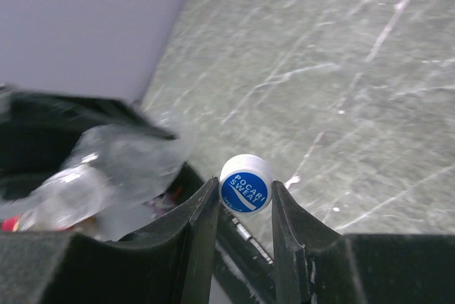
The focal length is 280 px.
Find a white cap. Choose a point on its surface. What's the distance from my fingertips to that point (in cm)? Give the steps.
Where the fingertips would meet: at (245, 185), depth ≈ 14.9 cm
White cap: at (246, 172), depth ≈ 14.5 cm
Ahead = object depth − fingertip depth = 14.5 − 14.9 = -0.4 cm
Right of the fingertips ≈ 0.1 cm
Down from the fingertips ≈ -0.7 cm
Total distance = √(ahead² + right² + down²) = √((-0.4)² + 0.1² + (-0.7)²) = 0.8 cm
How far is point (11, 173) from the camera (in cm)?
21.0
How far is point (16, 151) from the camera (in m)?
0.207
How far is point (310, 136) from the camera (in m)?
0.435
